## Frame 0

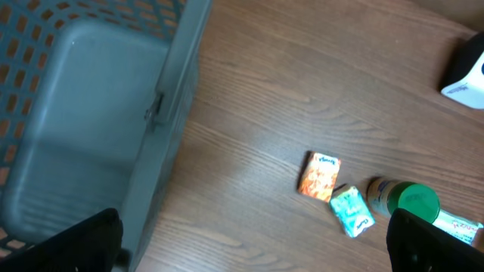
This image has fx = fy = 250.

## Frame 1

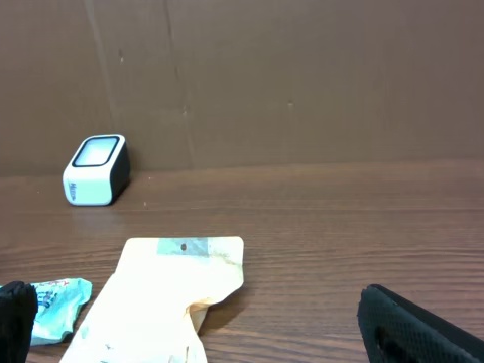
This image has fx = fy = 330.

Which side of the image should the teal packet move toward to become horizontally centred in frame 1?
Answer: right
